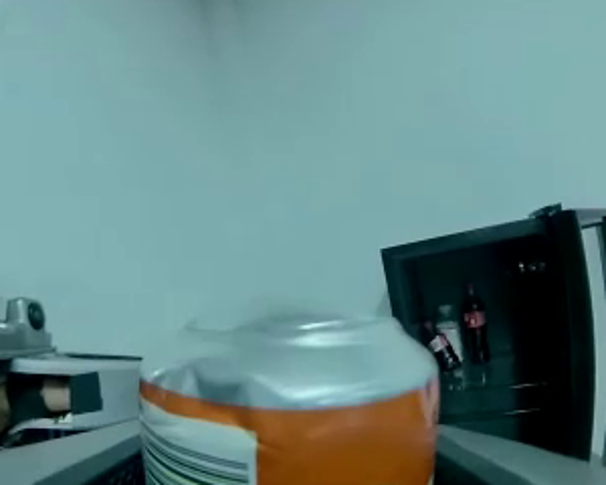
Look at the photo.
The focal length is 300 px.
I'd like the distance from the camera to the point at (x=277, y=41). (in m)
1.239m.

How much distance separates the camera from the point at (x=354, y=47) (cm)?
111.4cm.

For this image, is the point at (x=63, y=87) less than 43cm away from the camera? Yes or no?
No.

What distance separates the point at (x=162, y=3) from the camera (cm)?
108.6cm.

